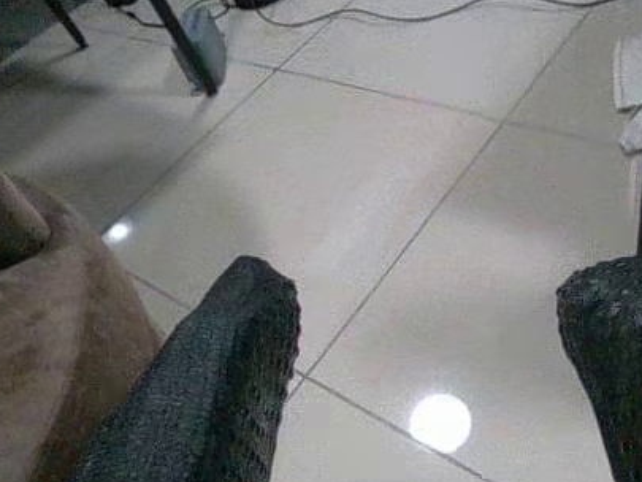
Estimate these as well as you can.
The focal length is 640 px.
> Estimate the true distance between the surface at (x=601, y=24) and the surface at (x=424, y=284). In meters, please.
Approximately 0.643 meters
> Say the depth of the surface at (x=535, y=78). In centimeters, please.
Approximately 111.7 centimeters
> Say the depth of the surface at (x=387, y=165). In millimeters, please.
Approximately 1098 millimeters
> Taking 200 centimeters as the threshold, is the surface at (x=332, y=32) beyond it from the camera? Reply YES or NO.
NO
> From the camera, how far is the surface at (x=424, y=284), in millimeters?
Approximately 916 millimeters
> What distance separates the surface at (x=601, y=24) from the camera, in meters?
Approximately 1.155 meters
